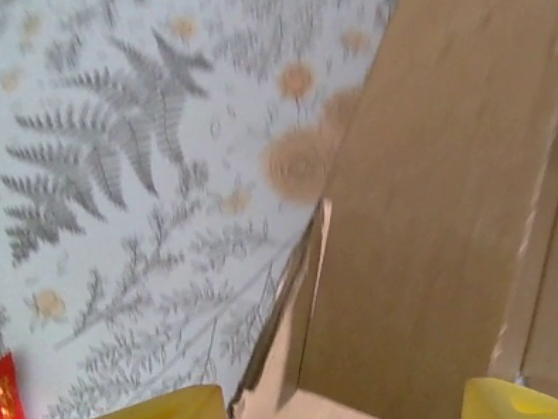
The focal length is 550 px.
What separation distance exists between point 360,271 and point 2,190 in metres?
0.265

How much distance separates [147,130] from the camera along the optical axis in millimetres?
328

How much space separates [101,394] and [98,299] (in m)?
0.048

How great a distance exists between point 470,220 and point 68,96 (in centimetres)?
28.8

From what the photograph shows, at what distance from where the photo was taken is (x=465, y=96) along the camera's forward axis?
0.129 m

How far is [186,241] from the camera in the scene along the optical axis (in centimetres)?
30.3

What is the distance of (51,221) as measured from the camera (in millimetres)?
315

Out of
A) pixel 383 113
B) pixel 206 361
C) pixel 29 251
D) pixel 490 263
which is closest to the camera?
pixel 490 263

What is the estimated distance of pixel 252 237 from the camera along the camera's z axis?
300 mm

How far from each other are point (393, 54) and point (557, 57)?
40 millimetres

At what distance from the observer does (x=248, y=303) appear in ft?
0.944

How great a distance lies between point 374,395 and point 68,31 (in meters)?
0.319

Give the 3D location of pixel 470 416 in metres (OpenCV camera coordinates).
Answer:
(0.030, 0.033, 0.084)

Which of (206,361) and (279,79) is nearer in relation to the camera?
(206,361)

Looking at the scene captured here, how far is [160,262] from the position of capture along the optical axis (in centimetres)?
30.0

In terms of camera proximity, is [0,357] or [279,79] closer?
[0,357]

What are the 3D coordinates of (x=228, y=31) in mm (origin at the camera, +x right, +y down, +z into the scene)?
(-31, -110, 347)

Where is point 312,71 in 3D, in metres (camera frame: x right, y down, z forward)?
(0.020, -0.083, 0.331)

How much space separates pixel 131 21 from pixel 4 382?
22.0cm

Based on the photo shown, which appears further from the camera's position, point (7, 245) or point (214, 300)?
point (7, 245)

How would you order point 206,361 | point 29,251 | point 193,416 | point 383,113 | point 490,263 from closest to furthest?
point 193,416
point 490,263
point 383,113
point 206,361
point 29,251

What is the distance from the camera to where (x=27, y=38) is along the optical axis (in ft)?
1.179

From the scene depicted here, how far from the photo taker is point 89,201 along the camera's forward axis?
317mm
